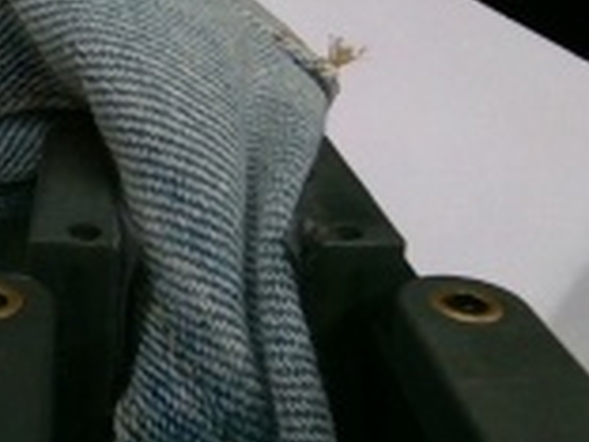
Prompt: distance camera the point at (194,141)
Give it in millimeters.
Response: 86 mm

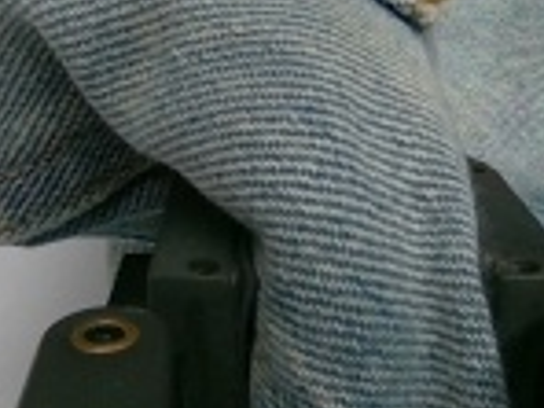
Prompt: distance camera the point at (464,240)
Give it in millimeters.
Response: 84 mm

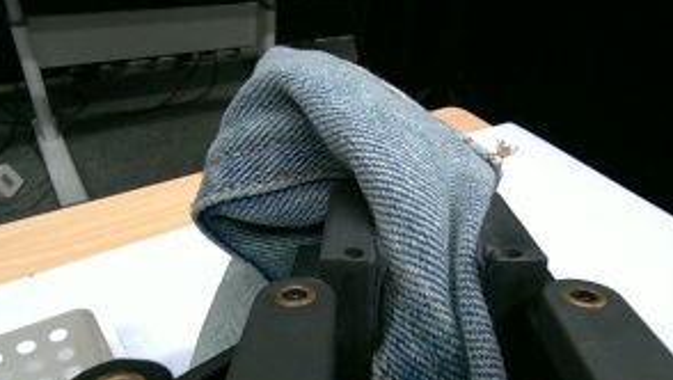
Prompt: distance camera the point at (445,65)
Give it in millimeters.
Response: 1501 mm

